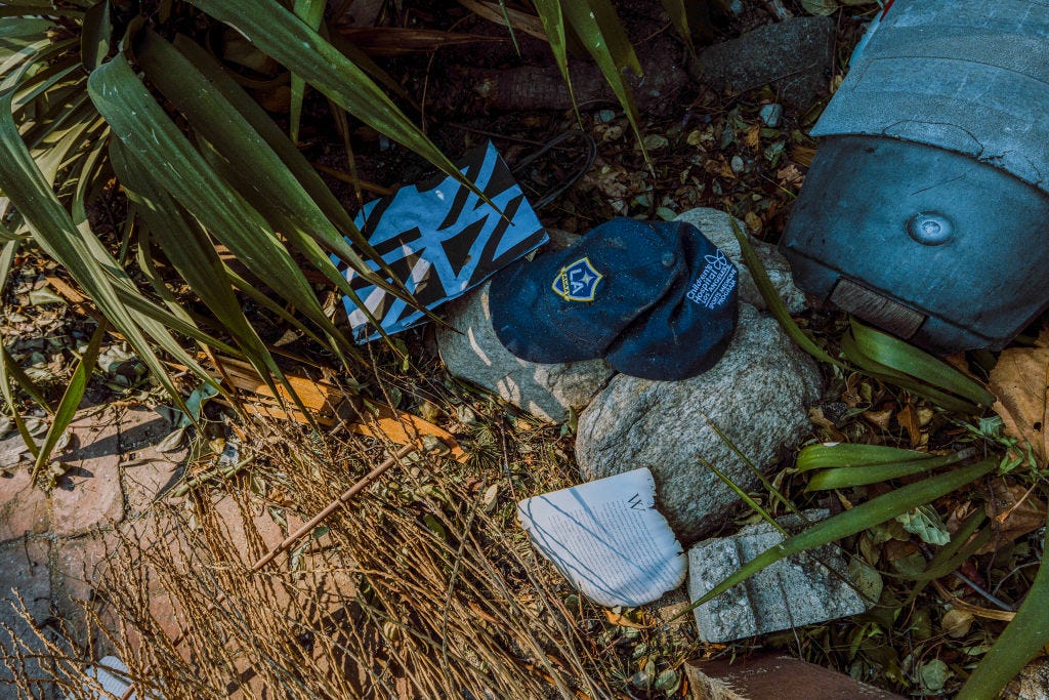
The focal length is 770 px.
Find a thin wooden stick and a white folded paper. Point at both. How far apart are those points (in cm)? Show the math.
Thin wooden stick: pixel (335, 505), depth: about 85.2 cm
White folded paper: pixel (607, 538), depth: about 81.4 cm
Gap in the image plane: about 29.7 cm
Depth gap = 85.2 - 81.4 = 3.8 cm
Straight-line distance = sqrt(gap in the image plane^2 + depth gap^2) = sqrt(29.7^2 + 3.8^2) = 29.9 cm
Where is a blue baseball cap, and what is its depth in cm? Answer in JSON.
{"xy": [621, 300], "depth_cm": 77.6}
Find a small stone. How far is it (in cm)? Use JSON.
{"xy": [685, 431], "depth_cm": 79.3}
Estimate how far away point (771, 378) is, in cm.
78.4
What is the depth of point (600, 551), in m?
0.821
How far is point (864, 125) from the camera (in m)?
0.687
